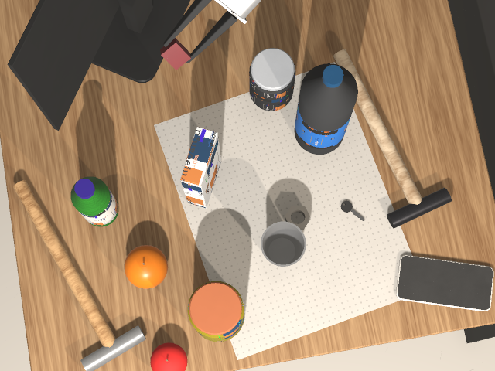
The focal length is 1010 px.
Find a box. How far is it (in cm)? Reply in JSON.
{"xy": [201, 167], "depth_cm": 156.2}
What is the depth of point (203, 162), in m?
1.564
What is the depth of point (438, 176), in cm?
175.6
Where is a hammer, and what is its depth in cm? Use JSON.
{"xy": [393, 156], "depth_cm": 173.8}
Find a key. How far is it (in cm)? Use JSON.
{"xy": [349, 209], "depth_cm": 174.1}
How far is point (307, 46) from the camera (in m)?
1.807
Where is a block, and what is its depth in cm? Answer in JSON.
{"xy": [175, 54], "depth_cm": 157.3}
